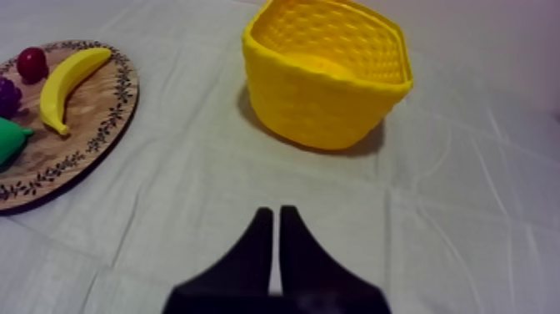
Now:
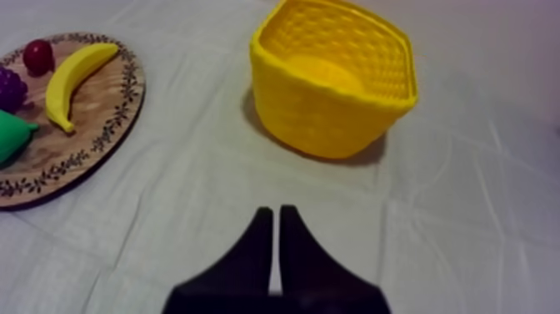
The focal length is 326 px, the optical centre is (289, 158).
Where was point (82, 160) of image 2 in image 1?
[78, 161]
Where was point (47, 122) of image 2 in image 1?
[42, 126]
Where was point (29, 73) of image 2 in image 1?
[23, 81]
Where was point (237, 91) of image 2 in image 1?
[231, 89]
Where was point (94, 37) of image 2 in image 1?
[87, 43]
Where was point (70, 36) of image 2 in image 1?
[63, 44]
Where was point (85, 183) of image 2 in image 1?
[81, 184]
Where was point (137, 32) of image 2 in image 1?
[129, 38]
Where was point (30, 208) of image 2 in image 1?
[25, 211]
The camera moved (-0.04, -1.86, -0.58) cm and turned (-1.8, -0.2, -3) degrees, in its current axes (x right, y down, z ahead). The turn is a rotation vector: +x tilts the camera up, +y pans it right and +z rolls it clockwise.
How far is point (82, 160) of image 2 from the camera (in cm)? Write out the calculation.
In image 1: (78, 161)
Lens distortion: too large to triangulate
Estimated depth ≈ 28.0 cm
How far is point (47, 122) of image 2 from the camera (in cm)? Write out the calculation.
In image 1: (42, 126)
Lens distortion: too large to triangulate
Estimated depth ≈ 30.6 cm
